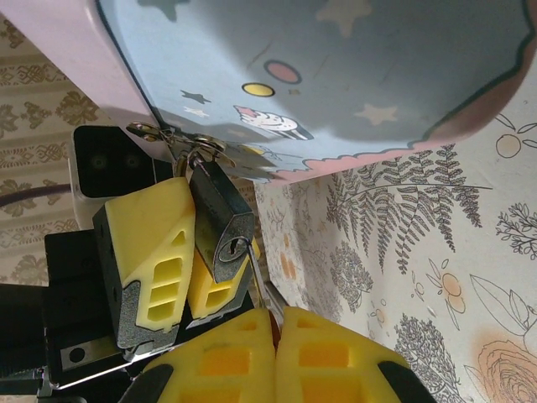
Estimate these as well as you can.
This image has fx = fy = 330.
(1) Before I go further, how long is the small dark padlock located at 224,217?
Solution: Roughly 4.0cm.
(2) How far back from the lens is the small dark padlock located at 224,217?
Solution: Roughly 9.9cm.
